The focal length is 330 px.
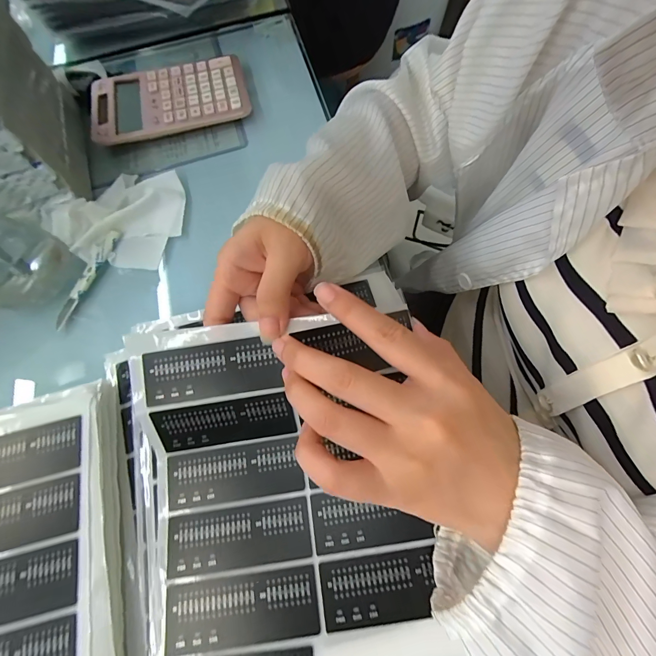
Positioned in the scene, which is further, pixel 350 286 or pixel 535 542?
pixel 350 286

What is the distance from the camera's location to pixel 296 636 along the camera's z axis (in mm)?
198

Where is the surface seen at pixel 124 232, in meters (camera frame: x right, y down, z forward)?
(-0.201, -0.095, 0.329)

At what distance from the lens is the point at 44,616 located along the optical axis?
52.9cm

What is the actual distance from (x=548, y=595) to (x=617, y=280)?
6.98 inches

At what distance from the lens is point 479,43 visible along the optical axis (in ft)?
0.762

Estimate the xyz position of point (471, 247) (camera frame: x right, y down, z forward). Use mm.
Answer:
(125, -70, 290)

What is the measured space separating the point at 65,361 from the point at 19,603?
17.31 inches

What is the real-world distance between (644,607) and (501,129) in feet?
0.994

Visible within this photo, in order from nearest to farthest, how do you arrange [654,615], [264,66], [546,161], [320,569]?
[654,615] → [320,569] → [546,161] → [264,66]

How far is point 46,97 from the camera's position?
36.0cm

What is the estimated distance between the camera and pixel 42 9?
397 millimetres

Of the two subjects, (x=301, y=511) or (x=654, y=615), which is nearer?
(x=654, y=615)

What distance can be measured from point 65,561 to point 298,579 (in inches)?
23.61

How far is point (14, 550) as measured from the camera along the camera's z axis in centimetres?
57.0

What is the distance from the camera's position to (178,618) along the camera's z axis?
0.204 meters

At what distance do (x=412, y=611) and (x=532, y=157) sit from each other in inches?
12.21

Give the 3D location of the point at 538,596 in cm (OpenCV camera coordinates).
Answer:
(8.8, 11.2, 14.0)

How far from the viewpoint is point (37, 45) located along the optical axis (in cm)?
45.8

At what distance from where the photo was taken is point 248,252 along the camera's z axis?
212mm

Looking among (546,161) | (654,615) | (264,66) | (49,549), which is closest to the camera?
(654,615)

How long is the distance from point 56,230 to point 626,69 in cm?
41.5

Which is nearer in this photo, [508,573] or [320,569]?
[508,573]
